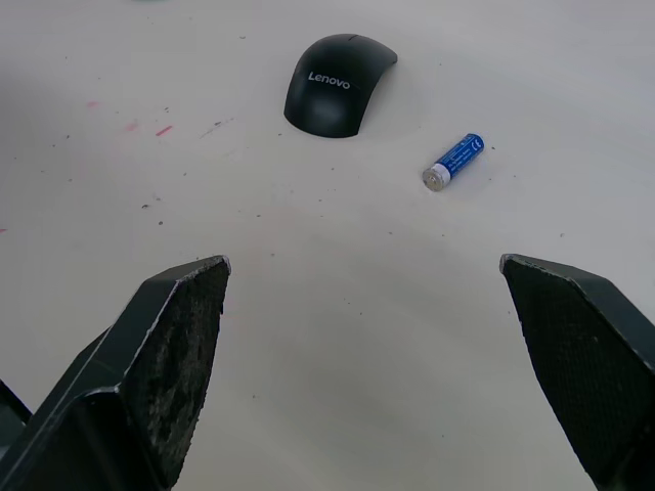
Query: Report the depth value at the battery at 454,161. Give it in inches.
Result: 8.9 in
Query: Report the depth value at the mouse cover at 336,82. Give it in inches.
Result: 9.3 in
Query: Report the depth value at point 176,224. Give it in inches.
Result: 8.2 in
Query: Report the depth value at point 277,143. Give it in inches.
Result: 9.7 in
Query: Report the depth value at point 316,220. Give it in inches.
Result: 8.5 in
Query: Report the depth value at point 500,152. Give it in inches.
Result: 9.6 in
